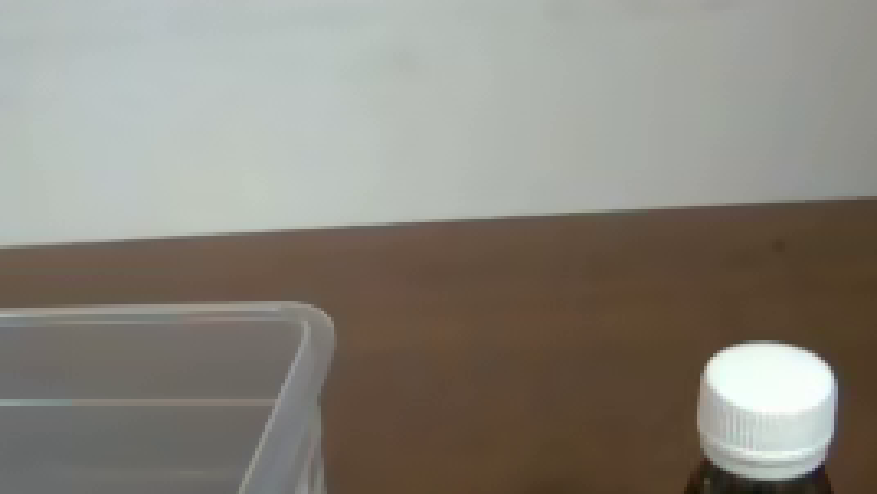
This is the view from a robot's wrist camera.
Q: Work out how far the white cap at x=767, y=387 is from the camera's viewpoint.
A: About 24.3 cm
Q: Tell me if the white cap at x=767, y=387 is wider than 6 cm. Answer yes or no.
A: No
